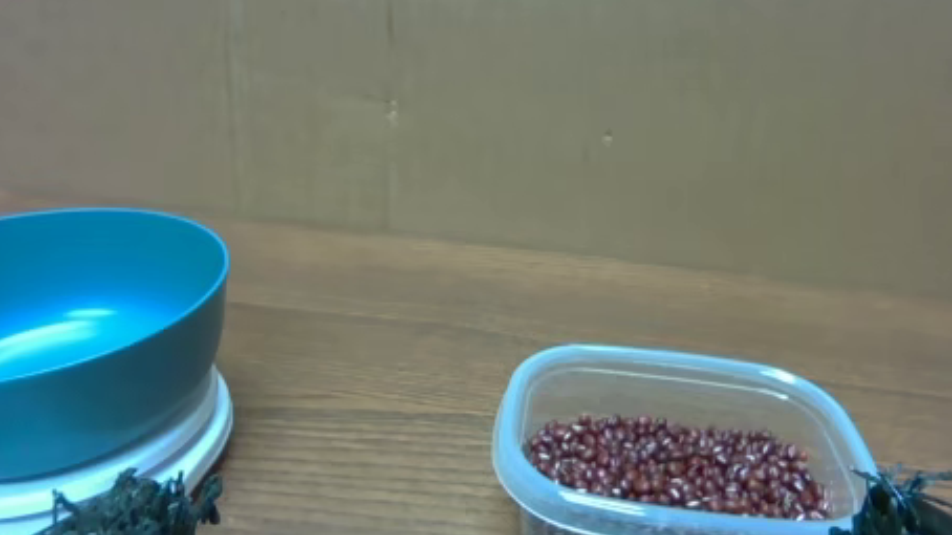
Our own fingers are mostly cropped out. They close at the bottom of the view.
1. Would you need to slide right to line up with the blue bowl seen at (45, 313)?
A: Yes B: No
B
2. How far away does the blue bowl sit from the point where this was shot?
A: 9.6 inches B: 6.2 inches C: 14.8 inches
C
